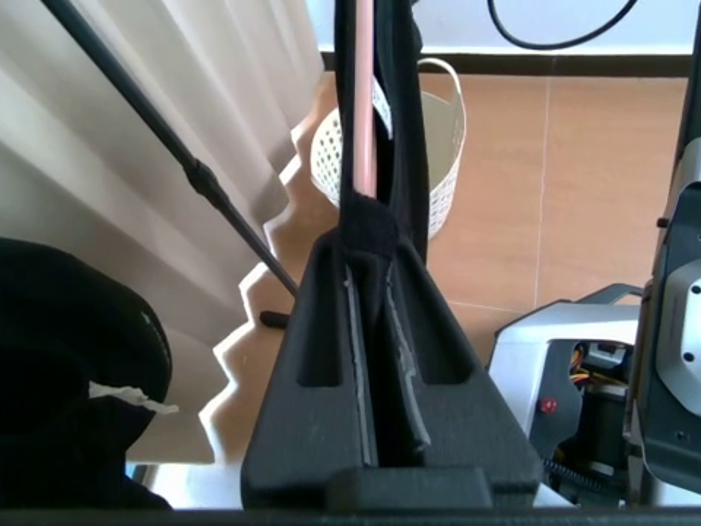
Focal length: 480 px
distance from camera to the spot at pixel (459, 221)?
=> Somewhere near 1.45 m.
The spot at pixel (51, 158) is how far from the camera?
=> 0.64 m.
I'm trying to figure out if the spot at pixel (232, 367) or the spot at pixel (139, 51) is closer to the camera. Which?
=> The spot at pixel (139, 51) is the nearer one.
